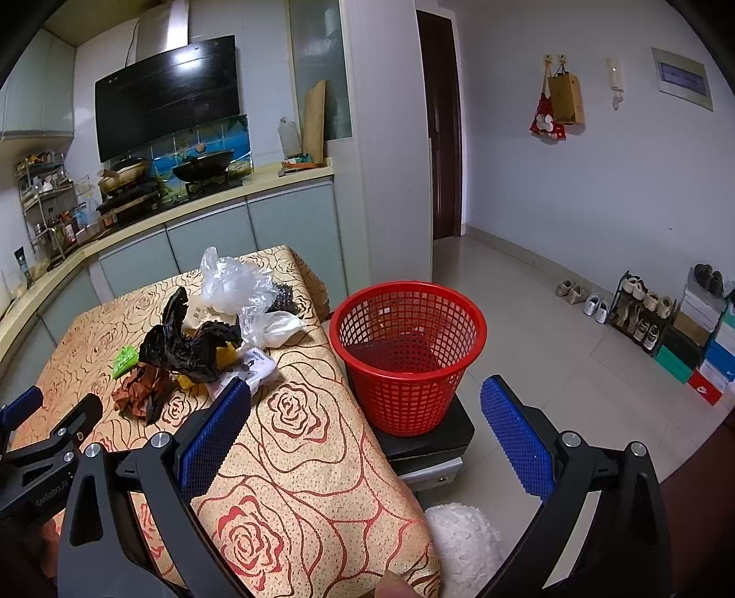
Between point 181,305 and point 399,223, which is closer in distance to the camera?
point 181,305

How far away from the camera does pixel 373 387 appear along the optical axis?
0.329 m

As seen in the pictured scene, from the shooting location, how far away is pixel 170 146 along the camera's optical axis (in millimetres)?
1126

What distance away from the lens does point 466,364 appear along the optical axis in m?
0.296

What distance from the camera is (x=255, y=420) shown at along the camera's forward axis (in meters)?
0.246

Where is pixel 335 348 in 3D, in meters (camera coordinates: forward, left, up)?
(0.336, 0.036, -0.056)

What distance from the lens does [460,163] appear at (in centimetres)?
209.9

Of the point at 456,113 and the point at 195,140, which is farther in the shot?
the point at 456,113

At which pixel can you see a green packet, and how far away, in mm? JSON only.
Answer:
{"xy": [125, 360], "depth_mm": 298}

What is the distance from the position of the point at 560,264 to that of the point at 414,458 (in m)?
1.876

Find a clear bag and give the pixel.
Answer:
(234, 281)

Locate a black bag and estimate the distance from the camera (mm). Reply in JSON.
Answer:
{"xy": [188, 345], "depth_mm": 228}

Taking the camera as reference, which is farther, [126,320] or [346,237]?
[346,237]

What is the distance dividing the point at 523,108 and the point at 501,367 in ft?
5.643

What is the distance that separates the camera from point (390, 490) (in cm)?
18.4

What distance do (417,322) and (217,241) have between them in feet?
3.103

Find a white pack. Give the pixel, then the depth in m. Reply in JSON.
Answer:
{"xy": [257, 366], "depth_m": 0.273}

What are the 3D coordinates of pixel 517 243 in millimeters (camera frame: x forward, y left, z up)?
(1976, -1201, 463)

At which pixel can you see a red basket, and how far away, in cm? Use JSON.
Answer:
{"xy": [408, 354], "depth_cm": 50.6}

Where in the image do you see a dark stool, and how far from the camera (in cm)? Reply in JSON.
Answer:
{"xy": [429, 444], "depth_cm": 39.7}

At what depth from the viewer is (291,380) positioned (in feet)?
0.954

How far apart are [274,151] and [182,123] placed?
59.3 centimetres

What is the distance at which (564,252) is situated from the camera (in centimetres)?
159.6
